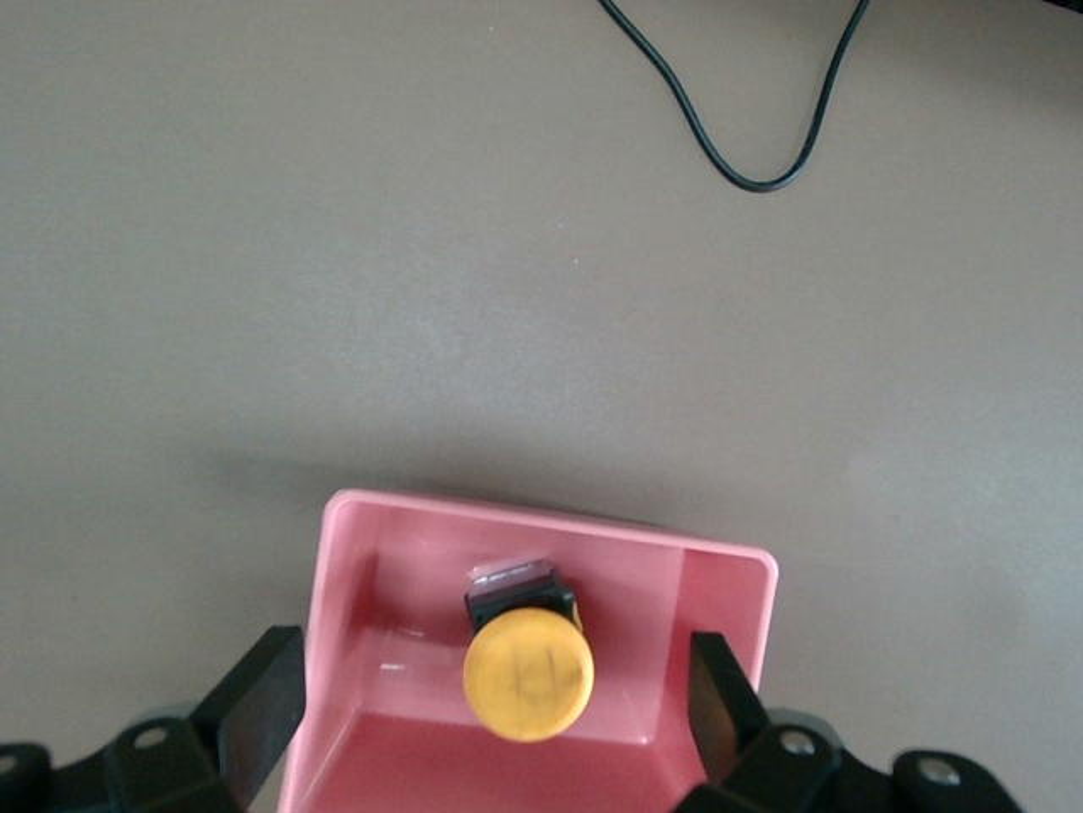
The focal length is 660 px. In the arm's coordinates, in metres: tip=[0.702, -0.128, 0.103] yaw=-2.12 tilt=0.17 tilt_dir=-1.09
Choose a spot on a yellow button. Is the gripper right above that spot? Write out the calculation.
Yellow button: at (528, 669)
Spot straight below the gripper: (499, 609)
Error right in the picture: about 0.009 m
Error up in the picture: about -0.017 m
Picture right, in the arm's axes = (cos(yaw), sin(yaw)) = (cos(-2.12), sin(-2.12)) = (-0.522, -0.853)
Picture up, in the arm's axes = (-sin(yaw), cos(yaw)) = (0.853, -0.522)
Move = error right * picture right + error up * picture up = 0.009 * (-0.522, -0.853) + (-0.017) * (0.853, -0.522) = (-0.019, 0.001) m
Goal = tip + move = (0.702, -0.128) + (-0.019, 0.001) = (0.683, -0.127) m
Length of the move = sqrt((-0.019)^2 + 0.001^2) = 0.019 m
Lined up (within 0.02 m)? 0.019 < 0.02, so yes
